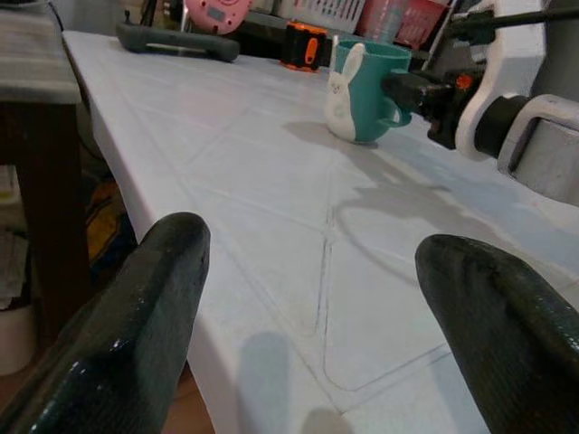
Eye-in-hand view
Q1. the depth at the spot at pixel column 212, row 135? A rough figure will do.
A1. About 33 cm from the camera.

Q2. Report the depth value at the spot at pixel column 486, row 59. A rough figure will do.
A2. 25 cm from the camera.

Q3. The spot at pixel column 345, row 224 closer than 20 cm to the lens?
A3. Nope.

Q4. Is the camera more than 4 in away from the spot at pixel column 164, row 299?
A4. Nope.

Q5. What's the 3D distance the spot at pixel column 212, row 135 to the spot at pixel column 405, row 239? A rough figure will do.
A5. Around 19 cm, point to point.

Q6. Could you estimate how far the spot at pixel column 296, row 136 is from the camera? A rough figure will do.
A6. 38 cm.

